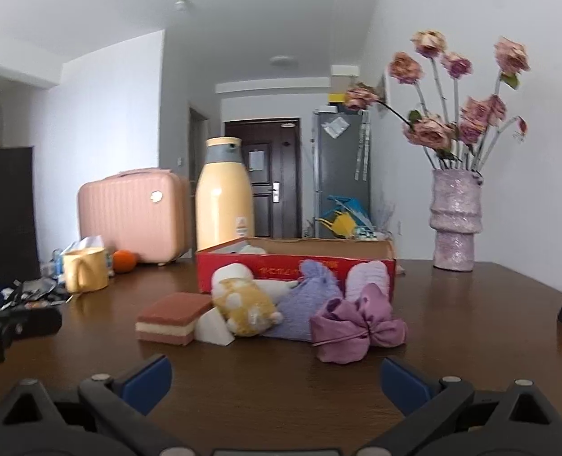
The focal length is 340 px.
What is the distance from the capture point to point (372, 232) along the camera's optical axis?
7.972 feet

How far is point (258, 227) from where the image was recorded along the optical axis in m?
5.155

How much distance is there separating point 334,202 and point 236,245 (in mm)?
2484

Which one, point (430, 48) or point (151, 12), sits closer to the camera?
point (430, 48)

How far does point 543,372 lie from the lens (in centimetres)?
24.1

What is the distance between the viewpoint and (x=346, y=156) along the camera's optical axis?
129.01 inches

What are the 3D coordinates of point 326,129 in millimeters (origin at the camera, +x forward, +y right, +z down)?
(3263, 454, -1004)

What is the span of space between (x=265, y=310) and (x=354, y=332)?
0.105 metres

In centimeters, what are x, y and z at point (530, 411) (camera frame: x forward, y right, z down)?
(6.6, 7.4, 5.0)

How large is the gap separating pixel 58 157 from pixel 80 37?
1338 mm

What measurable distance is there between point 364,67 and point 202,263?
341.9cm

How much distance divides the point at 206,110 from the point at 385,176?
283.5 cm

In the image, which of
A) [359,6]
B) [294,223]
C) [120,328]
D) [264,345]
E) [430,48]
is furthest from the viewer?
[294,223]

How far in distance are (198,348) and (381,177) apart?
263.4 centimetres

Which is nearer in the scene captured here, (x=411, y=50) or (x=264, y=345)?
(x=264, y=345)

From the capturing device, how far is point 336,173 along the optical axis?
3318 mm

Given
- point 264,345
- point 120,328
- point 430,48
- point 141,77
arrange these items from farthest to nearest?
point 141,77 > point 430,48 > point 120,328 > point 264,345

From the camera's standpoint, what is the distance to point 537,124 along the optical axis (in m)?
0.606

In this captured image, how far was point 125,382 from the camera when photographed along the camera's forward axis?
0.321ft

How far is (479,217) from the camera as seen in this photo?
70.2 centimetres

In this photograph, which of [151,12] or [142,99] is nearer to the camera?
[151,12]

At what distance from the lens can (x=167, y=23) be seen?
2.705 metres

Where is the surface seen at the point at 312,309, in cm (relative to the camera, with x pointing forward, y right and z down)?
(37.5, 3.7, 9.3)
